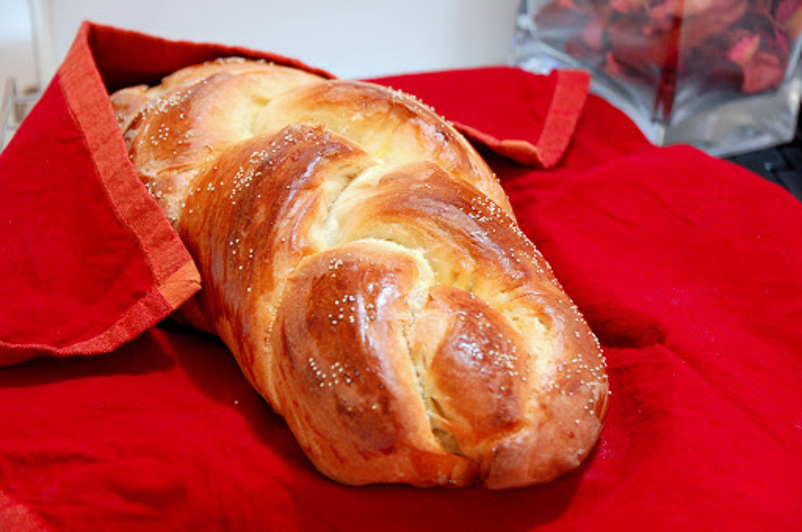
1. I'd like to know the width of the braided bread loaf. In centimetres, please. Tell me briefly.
About 14 cm across.
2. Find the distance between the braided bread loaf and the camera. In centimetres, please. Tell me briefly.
61 cm, roughly.
